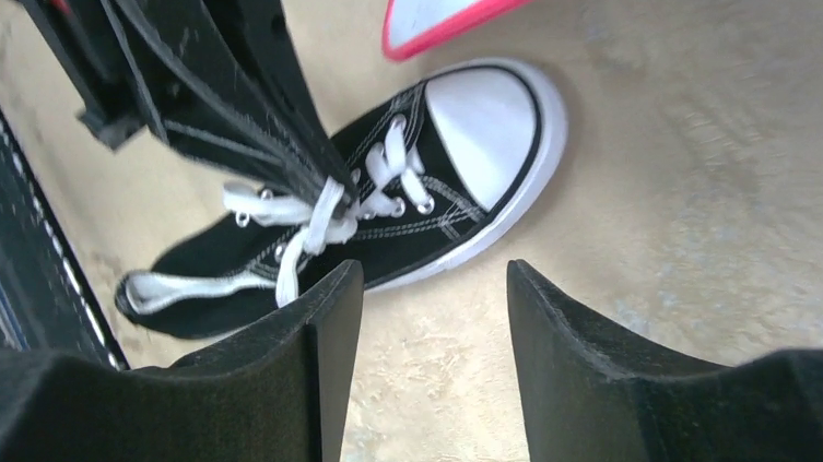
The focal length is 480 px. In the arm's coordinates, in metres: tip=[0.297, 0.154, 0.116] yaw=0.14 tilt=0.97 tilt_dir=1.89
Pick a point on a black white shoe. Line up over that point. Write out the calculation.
Black white shoe: at (454, 151)
Spot straight below the gripper: (487, 257)
Offset right in the picture ≈ -0.009 m
Offset up in the picture ≈ 0.051 m
Picture right, in the arm's axes = (cos(yaw), sin(yaw)) = (cos(0.14), sin(0.14)) = (0.990, 0.140)
Picture up, in the arm's axes = (-sin(yaw), cos(yaw)) = (-0.140, 0.990)
Move = offset right × picture right + offset up × picture up = -0.009 × (0.990, 0.140) + 0.051 × (-0.140, 0.990) = (-0.016, 0.049) m
Target = tip + move = (0.297, 0.154) + (-0.016, 0.049) = (0.281, 0.203) m
Length of the move = √((-0.016)² + 0.049²) = 0.052 m
Lined up before moving (within 0.02 m)? 0.052 ≥ 0.02, so no
